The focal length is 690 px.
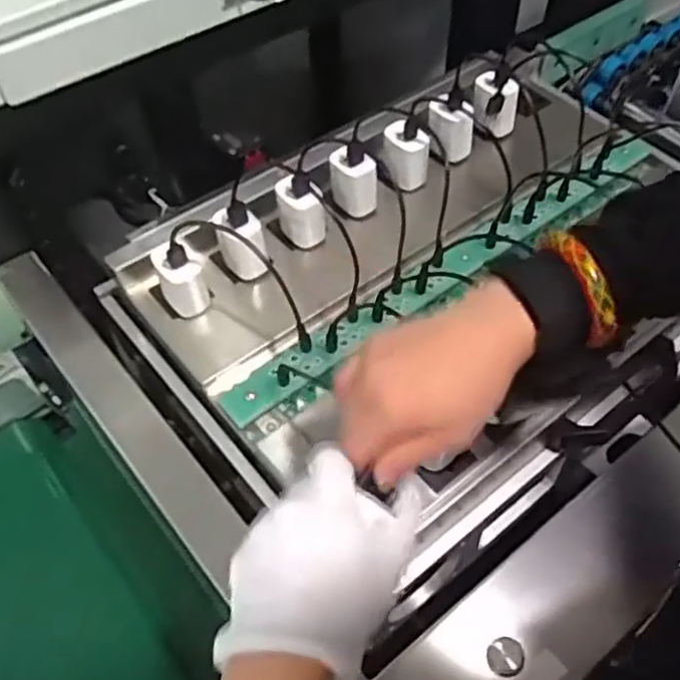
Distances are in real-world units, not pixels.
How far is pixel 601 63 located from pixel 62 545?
925 millimetres

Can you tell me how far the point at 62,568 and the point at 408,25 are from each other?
0.82m

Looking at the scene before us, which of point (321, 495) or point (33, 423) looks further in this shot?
point (33, 423)

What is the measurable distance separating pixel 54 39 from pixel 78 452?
352 millimetres

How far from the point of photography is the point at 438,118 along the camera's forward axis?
2.188 ft

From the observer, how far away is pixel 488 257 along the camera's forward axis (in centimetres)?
61.1

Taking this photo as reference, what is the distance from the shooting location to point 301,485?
14.11 inches

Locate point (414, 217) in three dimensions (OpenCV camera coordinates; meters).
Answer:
(0.081, -0.131, 0.745)

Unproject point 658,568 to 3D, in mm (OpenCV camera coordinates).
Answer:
(227, 163, 472)

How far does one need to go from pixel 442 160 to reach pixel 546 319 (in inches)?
14.43

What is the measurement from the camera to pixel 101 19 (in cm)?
56.9

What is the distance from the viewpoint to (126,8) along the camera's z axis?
1.877 ft

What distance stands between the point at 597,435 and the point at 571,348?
0.491 feet

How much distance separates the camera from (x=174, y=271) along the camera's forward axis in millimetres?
547

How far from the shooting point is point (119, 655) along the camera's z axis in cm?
85.3

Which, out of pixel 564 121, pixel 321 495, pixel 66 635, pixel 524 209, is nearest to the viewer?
pixel 321 495

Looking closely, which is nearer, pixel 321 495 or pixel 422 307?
pixel 321 495

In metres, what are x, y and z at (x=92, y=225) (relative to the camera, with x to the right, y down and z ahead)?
(-0.249, -0.115, 0.725)

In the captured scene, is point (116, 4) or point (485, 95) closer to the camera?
point (116, 4)

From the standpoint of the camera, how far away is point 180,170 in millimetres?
737

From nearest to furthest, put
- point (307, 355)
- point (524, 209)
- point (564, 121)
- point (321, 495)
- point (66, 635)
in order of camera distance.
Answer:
point (321, 495) → point (307, 355) → point (524, 209) → point (564, 121) → point (66, 635)

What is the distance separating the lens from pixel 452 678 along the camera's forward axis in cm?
60.6

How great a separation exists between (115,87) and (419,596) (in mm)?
509
